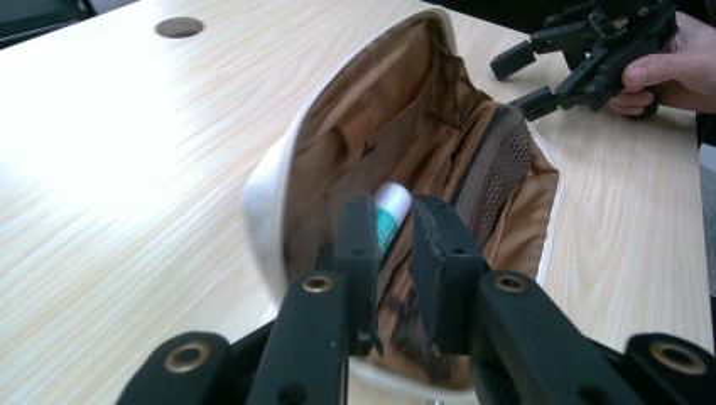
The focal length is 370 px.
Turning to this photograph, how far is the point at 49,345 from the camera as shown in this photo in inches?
7.37

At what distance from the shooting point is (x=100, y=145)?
0.914 ft

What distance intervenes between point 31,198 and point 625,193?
43.6 centimetres

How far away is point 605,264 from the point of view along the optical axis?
0.809ft

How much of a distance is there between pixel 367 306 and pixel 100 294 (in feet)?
0.646

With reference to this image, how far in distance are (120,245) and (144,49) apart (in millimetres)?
241

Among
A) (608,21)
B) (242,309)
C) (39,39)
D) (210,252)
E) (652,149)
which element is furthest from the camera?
(39,39)

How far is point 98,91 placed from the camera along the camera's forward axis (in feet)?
1.051

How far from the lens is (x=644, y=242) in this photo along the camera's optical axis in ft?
0.860

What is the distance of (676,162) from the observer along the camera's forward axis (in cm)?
32.2

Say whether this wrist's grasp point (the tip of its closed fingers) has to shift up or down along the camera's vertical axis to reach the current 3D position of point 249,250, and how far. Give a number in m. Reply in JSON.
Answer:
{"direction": "down", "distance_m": 0.023}

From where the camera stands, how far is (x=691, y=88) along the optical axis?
295mm

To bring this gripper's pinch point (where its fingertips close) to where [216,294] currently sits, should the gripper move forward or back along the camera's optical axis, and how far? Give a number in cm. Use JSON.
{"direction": "forward", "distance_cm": 9.8}

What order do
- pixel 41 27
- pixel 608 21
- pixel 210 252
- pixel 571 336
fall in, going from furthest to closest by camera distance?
1. pixel 41 27
2. pixel 608 21
3. pixel 210 252
4. pixel 571 336

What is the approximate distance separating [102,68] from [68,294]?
238mm

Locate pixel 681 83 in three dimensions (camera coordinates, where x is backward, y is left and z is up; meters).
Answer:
(-0.312, -0.277, 0.102)

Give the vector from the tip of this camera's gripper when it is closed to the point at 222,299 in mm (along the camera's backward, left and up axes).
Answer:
(-96, 88, -48)

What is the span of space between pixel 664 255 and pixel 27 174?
0.451m

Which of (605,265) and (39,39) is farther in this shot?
(39,39)

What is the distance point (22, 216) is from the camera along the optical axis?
234mm

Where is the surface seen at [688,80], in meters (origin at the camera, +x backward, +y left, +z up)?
(-0.285, -0.258, 0.096)

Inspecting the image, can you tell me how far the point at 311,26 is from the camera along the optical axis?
430mm

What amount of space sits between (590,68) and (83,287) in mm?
391

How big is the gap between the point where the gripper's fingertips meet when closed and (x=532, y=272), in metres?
0.164

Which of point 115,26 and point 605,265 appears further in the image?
point 115,26

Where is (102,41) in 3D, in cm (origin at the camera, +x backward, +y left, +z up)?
(-37.2, 26.2, 16.6)

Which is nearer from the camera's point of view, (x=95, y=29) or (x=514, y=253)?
(x=514, y=253)
